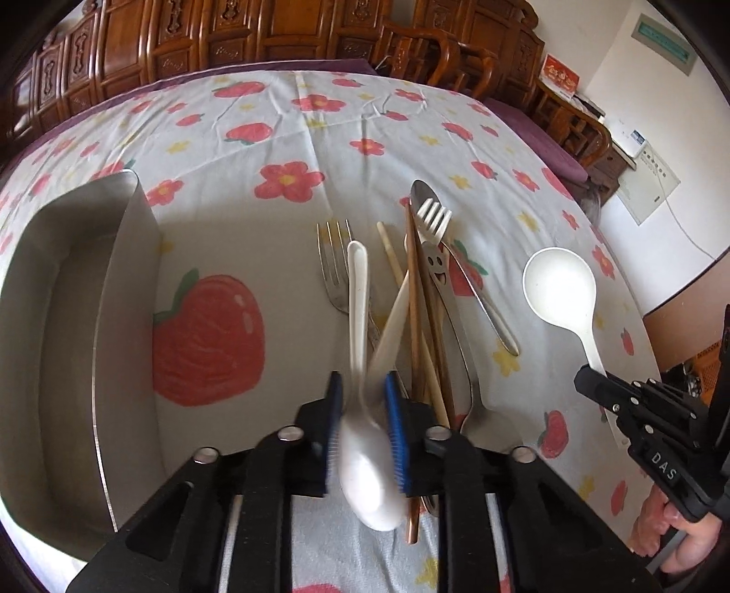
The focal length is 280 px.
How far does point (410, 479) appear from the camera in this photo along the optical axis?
0.220ft

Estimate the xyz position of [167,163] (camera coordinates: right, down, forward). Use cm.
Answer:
(-18.6, -13.9, 19.0)

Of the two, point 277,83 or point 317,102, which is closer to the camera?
point 317,102

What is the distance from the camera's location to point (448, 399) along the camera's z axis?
14.1 centimetres

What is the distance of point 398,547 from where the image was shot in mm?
105

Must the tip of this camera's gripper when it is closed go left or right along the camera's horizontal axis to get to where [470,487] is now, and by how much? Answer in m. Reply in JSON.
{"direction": "right", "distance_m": 0.027}

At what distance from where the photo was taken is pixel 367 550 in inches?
3.99

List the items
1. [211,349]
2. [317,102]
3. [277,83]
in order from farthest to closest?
1. [277,83]
2. [317,102]
3. [211,349]

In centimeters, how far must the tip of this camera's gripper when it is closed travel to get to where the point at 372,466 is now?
4.1

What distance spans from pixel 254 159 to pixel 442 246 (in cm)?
17.6

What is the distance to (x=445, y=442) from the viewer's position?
74 millimetres

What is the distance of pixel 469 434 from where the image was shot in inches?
5.36

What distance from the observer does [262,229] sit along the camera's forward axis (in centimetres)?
17.4

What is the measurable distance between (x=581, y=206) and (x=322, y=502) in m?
1.744

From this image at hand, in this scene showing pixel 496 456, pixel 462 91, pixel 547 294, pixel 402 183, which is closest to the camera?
pixel 496 456

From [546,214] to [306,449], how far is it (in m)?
0.347

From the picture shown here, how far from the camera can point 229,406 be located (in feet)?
0.401

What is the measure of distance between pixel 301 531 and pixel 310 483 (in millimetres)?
68

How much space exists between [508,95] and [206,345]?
1.533m

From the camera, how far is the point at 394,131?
0.907 ft

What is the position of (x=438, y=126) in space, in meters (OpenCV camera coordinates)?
(0.100, -0.251, 0.314)

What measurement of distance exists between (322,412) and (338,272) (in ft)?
0.318

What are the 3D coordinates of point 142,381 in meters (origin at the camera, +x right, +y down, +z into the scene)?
(-0.110, 0.035, 0.104)

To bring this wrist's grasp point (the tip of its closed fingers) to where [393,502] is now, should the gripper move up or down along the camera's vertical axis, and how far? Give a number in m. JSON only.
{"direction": "down", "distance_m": 0.045}

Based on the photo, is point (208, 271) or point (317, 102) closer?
point (208, 271)

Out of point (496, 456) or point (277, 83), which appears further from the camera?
point (277, 83)

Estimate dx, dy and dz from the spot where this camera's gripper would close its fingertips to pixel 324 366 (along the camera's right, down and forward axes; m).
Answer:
(-0.021, -0.006, 0.012)
